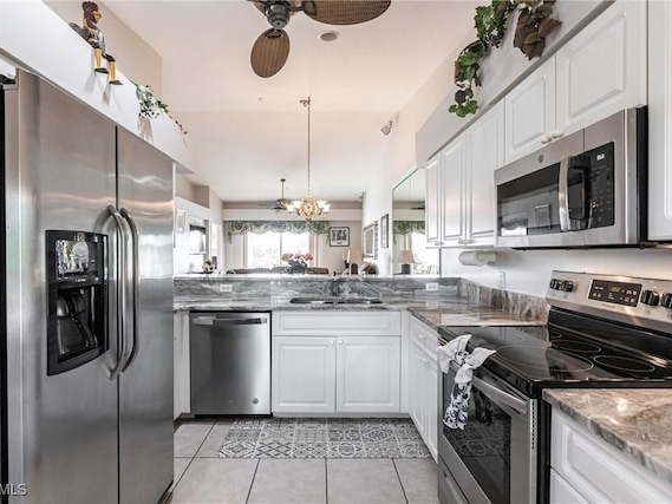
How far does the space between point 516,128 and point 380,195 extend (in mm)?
5003

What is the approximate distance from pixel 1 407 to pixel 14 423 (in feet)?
0.17

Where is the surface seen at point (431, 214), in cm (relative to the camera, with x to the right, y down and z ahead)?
(72, -29, 290)

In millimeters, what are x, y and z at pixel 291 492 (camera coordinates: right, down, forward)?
(-242, 1289, 2030)

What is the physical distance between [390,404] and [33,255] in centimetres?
250

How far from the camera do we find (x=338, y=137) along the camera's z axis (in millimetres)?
5961

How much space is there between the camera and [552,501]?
105 cm

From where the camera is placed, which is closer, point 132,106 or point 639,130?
point 639,130

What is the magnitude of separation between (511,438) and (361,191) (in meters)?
8.45

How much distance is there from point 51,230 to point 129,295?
0.42 m

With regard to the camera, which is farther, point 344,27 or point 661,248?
point 344,27

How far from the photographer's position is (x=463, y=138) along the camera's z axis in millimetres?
2308

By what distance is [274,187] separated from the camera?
29.2 ft

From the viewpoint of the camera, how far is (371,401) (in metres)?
2.86

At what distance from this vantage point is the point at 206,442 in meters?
2.56

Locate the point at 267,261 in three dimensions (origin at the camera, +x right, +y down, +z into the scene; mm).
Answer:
(-2006, 275, 11017)

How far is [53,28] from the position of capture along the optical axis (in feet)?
5.12

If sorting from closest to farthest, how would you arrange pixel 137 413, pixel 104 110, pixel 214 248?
pixel 137 413 < pixel 104 110 < pixel 214 248

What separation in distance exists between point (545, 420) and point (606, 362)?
1.27ft

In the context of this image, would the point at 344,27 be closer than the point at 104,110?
No

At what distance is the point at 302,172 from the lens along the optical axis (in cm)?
778

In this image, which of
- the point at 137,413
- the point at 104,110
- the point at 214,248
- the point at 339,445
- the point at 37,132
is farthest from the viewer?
the point at 214,248

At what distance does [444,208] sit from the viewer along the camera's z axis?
2.63 metres
